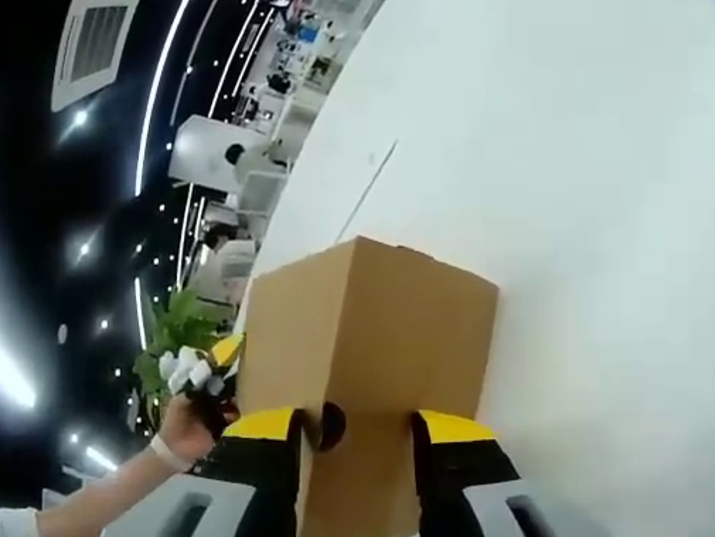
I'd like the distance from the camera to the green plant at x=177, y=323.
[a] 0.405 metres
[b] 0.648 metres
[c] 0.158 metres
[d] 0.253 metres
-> [b] 0.648 metres
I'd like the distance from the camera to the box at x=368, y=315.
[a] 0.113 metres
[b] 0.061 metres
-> [a] 0.113 metres
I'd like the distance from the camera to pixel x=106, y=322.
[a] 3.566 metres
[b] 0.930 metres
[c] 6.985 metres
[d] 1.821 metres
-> [a] 3.566 metres
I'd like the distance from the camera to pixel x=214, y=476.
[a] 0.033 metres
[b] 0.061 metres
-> [b] 0.061 metres
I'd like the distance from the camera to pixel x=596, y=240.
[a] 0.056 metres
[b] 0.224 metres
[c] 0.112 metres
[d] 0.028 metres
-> [c] 0.112 metres
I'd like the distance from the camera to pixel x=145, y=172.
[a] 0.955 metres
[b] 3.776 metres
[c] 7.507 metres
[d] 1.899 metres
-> [b] 3.776 metres
